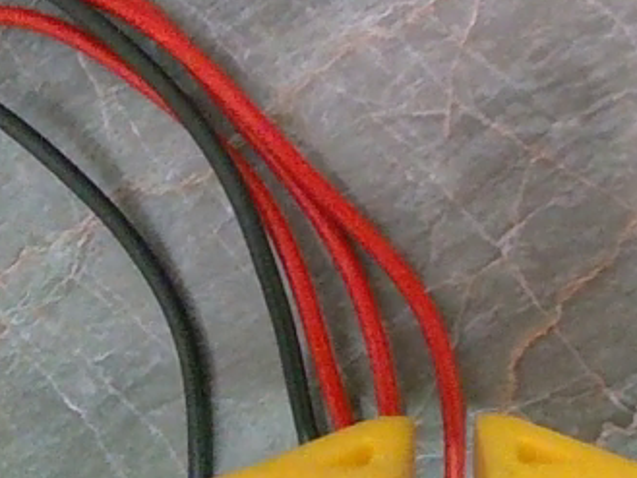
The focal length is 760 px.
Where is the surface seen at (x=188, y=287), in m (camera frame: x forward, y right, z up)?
(0.130, -0.021, -0.008)

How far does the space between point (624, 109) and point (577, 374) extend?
0.042m

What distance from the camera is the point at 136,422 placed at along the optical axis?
13.5 cm

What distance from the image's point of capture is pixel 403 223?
11.9 centimetres

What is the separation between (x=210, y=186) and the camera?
0.127 m

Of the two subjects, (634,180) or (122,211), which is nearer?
(634,180)

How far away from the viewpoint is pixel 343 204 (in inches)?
4.59

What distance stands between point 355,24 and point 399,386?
5.8 centimetres

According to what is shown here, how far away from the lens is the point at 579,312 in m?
0.114

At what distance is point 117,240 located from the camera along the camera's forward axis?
0.132m

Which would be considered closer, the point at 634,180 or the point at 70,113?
the point at 634,180

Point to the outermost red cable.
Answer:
[444, 349]

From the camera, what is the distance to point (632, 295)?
112mm

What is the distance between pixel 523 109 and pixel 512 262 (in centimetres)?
2.4

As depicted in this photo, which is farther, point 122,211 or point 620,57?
point 122,211

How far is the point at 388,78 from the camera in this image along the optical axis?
0.117 meters

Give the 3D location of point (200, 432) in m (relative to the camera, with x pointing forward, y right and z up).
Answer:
(0.130, -0.018, -0.031)

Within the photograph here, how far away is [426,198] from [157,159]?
45 millimetres
